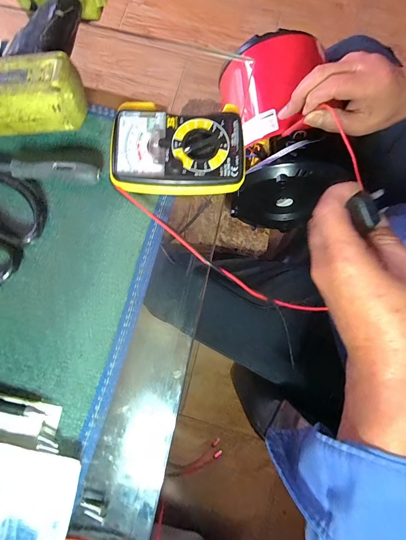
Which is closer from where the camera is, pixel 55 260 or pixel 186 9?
pixel 55 260

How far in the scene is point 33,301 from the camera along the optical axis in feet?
0.774

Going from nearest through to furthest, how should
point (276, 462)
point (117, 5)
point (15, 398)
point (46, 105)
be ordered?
point (46, 105), point (15, 398), point (276, 462), point (117, 5)

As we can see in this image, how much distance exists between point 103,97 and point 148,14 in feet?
3.600

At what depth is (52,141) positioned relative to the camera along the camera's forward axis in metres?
0.242

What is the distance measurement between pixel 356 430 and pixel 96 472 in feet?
0.648

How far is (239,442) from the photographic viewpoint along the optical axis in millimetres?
934

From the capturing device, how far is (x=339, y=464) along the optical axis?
0.244 meters

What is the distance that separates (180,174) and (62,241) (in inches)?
4.86

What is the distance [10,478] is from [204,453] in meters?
0.797

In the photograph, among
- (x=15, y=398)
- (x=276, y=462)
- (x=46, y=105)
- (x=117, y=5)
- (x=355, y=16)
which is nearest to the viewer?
(x=46, y=105)

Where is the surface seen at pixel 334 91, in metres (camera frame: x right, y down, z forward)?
(0.141, -0.199, 0.297)

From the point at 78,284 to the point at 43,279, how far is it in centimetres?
3.2

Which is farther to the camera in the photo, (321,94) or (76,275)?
(321,94)

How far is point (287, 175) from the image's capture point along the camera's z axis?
39.7 cm

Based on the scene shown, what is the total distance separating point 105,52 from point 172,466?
4.443ft

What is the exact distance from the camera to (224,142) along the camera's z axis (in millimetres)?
228

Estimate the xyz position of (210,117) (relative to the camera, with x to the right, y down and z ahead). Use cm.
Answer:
(0.5, -13.5, 22.7)

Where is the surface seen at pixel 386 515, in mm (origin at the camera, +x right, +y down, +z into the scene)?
(114, 153, 225)

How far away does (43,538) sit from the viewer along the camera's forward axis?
21.2 centimetres

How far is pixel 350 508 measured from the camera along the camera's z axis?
0.233 meters

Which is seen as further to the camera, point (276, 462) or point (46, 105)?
point (276, 462)

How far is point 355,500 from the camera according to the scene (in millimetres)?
233
